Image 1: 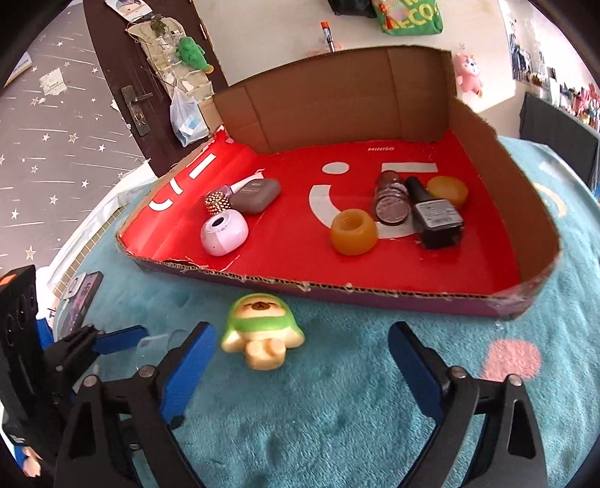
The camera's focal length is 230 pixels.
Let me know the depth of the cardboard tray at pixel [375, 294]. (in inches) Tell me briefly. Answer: I'd say 3.9 inches.
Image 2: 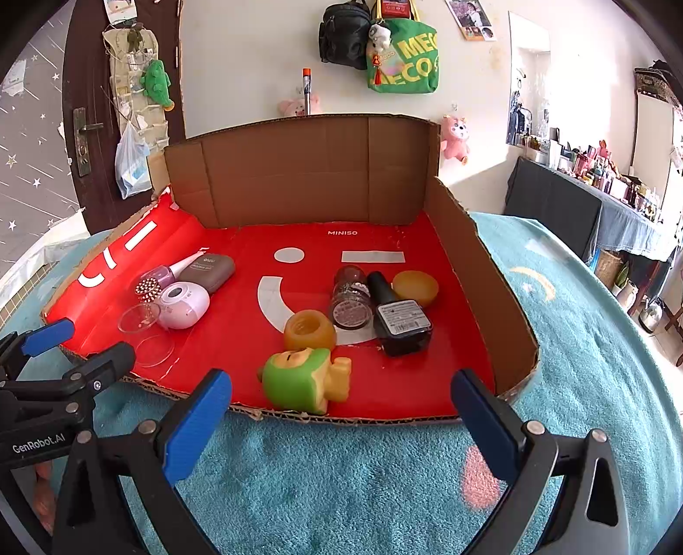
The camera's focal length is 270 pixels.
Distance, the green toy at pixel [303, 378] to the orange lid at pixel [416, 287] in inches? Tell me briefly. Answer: About 4.8 inches.
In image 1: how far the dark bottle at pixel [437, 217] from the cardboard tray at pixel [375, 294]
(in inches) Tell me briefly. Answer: That's roughly 3.4 inches.
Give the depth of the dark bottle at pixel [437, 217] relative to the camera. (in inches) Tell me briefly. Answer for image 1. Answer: Somewhere near 5.4 inches.
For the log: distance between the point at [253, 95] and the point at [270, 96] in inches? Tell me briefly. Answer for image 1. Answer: Just about 1.1 inches.
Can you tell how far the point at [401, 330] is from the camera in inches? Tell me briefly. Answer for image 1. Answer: It's roughly 3.7 inches from the lens.
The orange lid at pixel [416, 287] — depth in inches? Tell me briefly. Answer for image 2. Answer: 8.1 inches.
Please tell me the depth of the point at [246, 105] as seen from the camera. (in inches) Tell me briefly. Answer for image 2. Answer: Close to 42.9 inches.
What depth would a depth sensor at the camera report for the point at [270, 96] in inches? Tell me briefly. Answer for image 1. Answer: Around 10.8 inches.
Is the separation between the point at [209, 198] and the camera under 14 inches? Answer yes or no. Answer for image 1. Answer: yes
